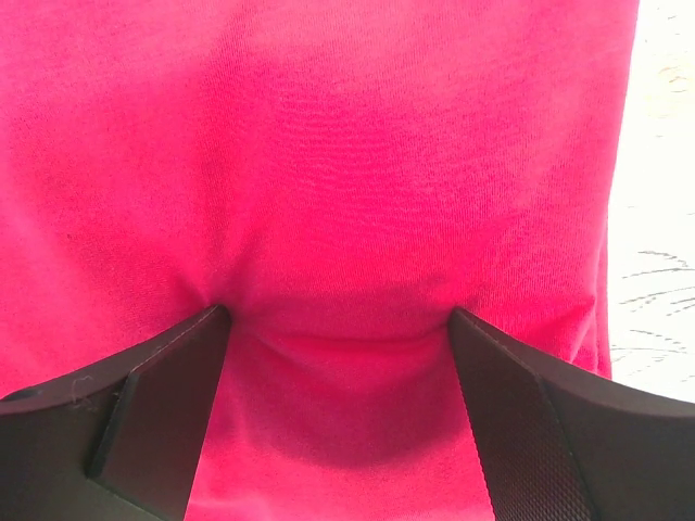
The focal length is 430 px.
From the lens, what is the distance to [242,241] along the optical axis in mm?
136

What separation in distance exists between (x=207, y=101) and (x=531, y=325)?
124mm

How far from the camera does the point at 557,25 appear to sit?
0.394 ft

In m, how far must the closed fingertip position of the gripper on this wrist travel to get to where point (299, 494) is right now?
0.07

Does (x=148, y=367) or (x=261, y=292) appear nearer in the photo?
(x=148, y=367)

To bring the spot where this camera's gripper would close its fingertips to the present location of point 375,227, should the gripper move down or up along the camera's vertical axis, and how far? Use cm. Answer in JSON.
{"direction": "up", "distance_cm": 2.9}

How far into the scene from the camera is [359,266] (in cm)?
13.2

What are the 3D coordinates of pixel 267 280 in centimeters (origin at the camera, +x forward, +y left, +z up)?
(13.6, 2.3, -0.5)

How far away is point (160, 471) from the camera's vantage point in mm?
96

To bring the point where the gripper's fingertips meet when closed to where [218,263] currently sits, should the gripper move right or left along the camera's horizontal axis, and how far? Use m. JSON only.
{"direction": "left", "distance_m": 0.038}

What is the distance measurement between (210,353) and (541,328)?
0.11 m

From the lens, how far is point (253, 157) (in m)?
0.13

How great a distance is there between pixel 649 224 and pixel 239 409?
0.16 metres

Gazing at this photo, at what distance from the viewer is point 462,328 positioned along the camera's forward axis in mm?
131

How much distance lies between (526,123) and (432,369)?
0.08 meters

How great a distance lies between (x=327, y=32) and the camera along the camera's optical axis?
11.9 cm

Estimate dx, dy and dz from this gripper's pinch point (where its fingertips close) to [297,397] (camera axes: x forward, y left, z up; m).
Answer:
(0.000, 0.013, -0.029)

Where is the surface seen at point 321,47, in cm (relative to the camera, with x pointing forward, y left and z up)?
(12.0, 0.5, 6.1)

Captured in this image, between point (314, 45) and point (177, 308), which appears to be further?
point (177, 308)

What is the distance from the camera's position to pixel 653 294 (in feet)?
0.49

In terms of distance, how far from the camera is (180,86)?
0.408 feet

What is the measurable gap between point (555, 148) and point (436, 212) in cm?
4.1

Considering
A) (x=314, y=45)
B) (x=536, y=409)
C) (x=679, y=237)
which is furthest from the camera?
(x=679, y=237)

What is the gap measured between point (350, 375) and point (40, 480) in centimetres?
9.8

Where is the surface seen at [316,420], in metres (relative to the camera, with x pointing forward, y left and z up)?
(0.150, 0.008, -0.055)

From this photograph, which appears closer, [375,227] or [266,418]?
[375,227]

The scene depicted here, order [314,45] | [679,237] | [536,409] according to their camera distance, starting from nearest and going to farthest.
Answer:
[536,409], [314,45], [679,237]
